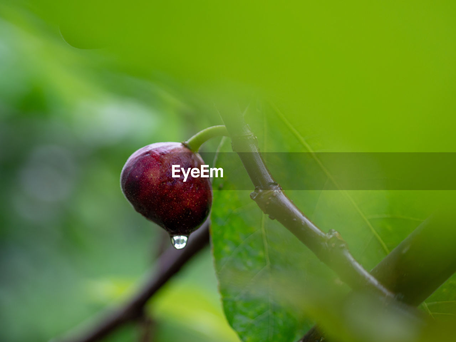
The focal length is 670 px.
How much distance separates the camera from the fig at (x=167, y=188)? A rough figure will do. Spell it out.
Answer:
Two hundred thirty-eight millimetres
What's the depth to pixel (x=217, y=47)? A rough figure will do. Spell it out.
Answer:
One hundred sixteen millimetres
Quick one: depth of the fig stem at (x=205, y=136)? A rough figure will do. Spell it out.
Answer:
Two hundred forty-four millimetres
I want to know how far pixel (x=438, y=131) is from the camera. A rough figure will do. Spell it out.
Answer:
One hundred sixteen millimetres
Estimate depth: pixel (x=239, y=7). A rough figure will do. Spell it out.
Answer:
One hundred thirteen millimetres
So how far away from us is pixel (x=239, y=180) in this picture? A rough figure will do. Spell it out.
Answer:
Two hundred eighty-one millimetres
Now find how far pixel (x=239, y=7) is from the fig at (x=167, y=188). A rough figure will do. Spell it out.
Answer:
One hundred thirty-two millimetres
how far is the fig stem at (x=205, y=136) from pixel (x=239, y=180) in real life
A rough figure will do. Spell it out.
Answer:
Forty-two millimetres
